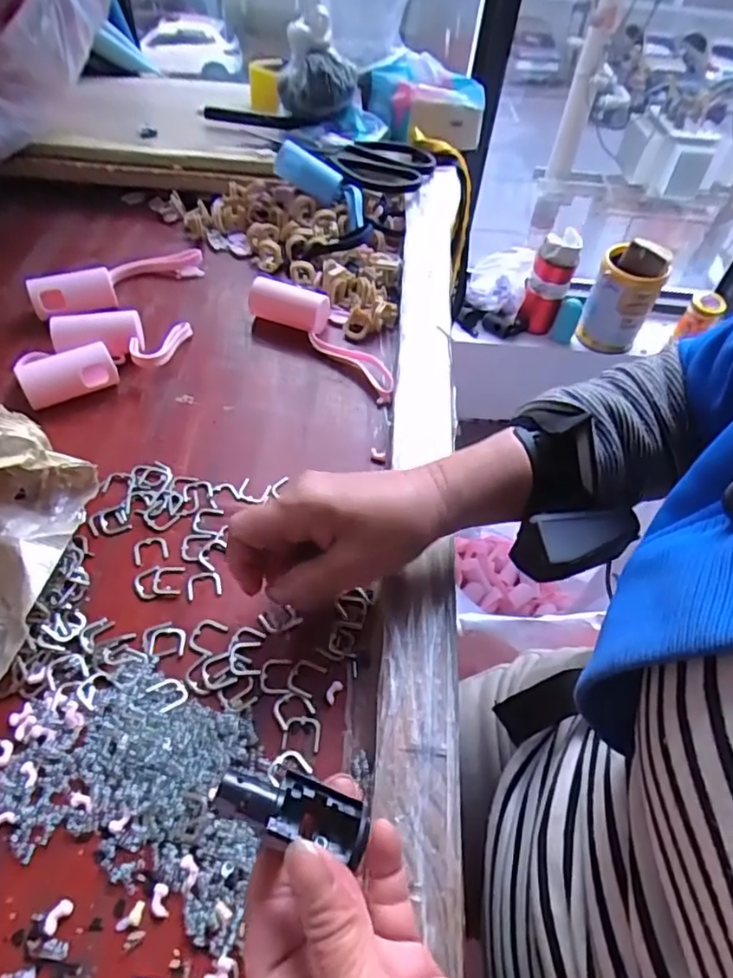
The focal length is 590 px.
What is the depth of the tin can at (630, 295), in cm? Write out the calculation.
Opposite edges: (649, 240), (595, 352)
True size: about 25.2 cm
Size in pixels = sqrt((649 - 595)^2 + (352 - 240)^2) = 124 px
Distance from the camera = focal length * true size / size in pixels = 590 * 25.2 / 124 = 119.9 cm
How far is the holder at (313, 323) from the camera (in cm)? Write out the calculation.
Opposite edges: (252, 283), (393, 380)
True size: about 13.6 cm
Size in pixels = sqrt((393 - 252)^2 + (380 - 283)^2) = 171 px
Distance from the camera = focal length * true size / size in pixels = 590 * 13.6 / 171 = 46.9 cm
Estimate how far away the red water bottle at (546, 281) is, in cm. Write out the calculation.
Opposite edges: (568, 227), (533, 334)
True size: about 22.8 cm
Size in pixels = sqrt((568 - 533)^2 + (334 - 227)^2) = 113 px
Distance from the camera = focal length * true size / size in pixels = 590 * 22.8 / 113 = 119.0 cm
